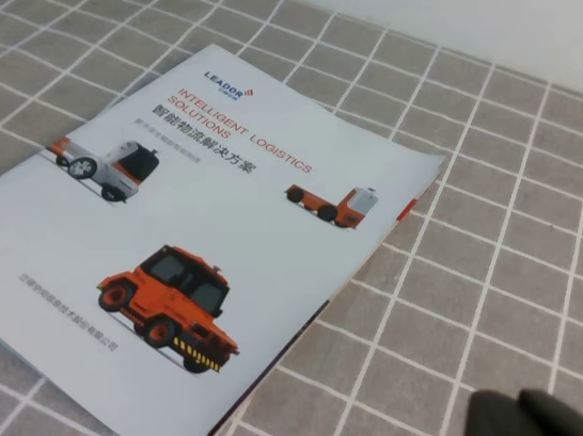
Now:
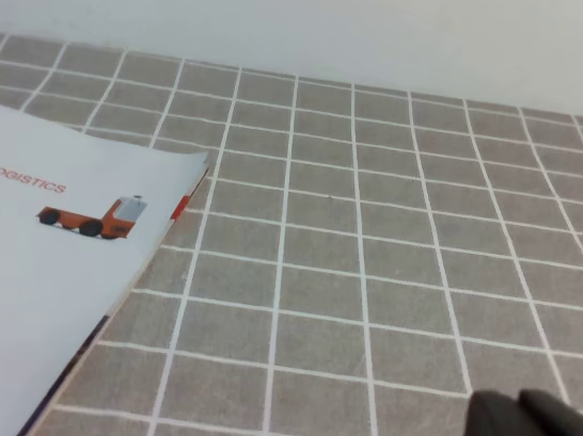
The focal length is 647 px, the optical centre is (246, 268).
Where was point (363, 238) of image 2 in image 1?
[574, 277]
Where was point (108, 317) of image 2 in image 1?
[329, 301]
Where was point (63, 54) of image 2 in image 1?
[328, 26]
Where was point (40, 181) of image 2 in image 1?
[291, 158]
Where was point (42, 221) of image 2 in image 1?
[288, 197]
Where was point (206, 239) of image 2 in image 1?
[423, 245]
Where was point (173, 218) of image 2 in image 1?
[399, 219]
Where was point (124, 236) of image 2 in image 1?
[353, 227]
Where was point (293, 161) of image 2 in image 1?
[523, 179]
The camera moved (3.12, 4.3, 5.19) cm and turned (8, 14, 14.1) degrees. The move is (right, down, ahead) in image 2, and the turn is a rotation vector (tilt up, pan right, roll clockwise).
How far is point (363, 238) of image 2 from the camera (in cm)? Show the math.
Same point in image 1: (574, 277)
Lens distortion: small
With the camera's turn undone = (574, 277) rotated by (-8, -14, -14.1) degrees = (400, 307)
Disparity in y = 307 - 238 = 69 px
Pixels from centre = 307 - 268 = 39 px
Depth = (focal length * move down - pixels from centre * move ahead) / disparity = (647 * 4.3 - 39 * 5.19) / 69 = (2782.1 - 202.41) / 69 = 2579.69 / 69 = 37.4 cm
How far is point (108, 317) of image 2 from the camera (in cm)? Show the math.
Same point in image 1: (329, 301)
Lens distortion: small
With the camera's turn undone = (329, 301) rotated by (-8, -14, -14.1) degrees = (188, 390)
Disparity in x = 188 - 108 = 80 px
Pixels from centre = 188 - 246 = -58 px
Depth = (focal length * move right - pixels from centre * move ahead) / disparity = (647 * 3.12 - (-58) * 5.19) / 80 = (2018.64 - (-301.02)) / 80 = 2319.66 / 80 = 29.0 cm
